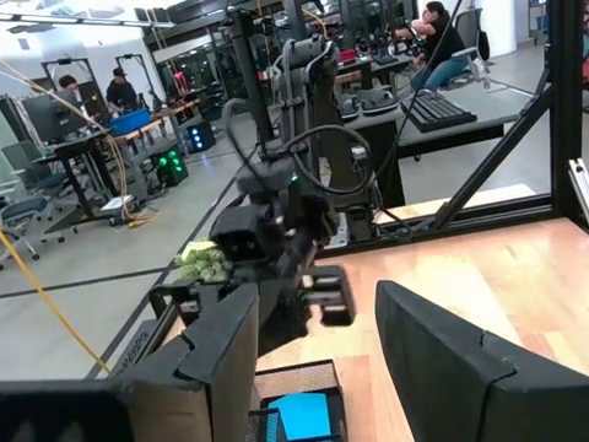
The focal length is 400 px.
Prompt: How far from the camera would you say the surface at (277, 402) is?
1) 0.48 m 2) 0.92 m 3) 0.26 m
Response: 1) 0.48 m

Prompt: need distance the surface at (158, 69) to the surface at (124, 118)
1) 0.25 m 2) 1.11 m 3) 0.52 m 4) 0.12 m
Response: 2) 1.11 m

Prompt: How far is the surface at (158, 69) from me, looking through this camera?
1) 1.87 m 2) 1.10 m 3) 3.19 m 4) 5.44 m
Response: 4) 5.44 m

